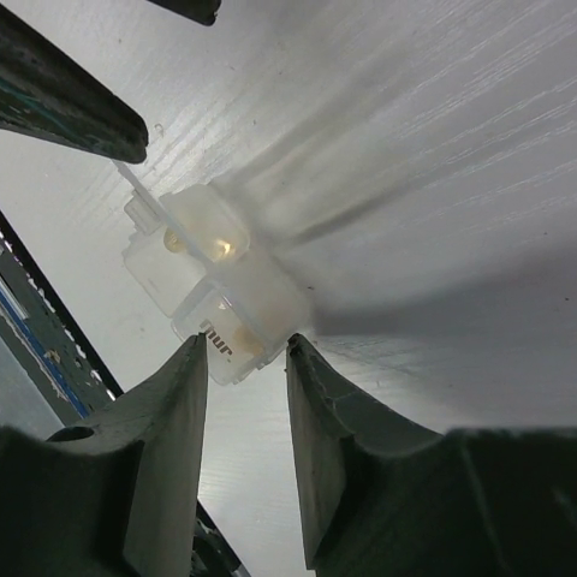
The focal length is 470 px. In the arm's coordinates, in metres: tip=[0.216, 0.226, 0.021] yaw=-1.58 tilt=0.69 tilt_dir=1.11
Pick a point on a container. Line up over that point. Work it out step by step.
Container: at (212, 283)
Spot straight below the gripper: (247, 343)
Gap right in the image ≈ -0.006 m
Gap up in the image ≈ 0.024 m
Image right, in the arm's axes = (cos(yaw), sin(yaw)) = (cos(-1.58), sin(-1.58)) = (-0.009, -1.000)
Image up, in the arm's axes = (-sin(yaw), cos(yaw)) = (1.000, -0.009)
Move = gap right · image right + gap up · image up = -0.006 · (-0.009, -1.000) + 0.024 · (1.000, -0.009) = (0.024, 0.006) m
New position = tip + move = (0.216, 0.226) + (0.024, 0.006) = (0.240, 0.232) m
Length of the move = √(0.024² + 0.006²) = 0.025 m
Already lined up (within 0.02 m)? 0.025 ≥ 0.02, so no
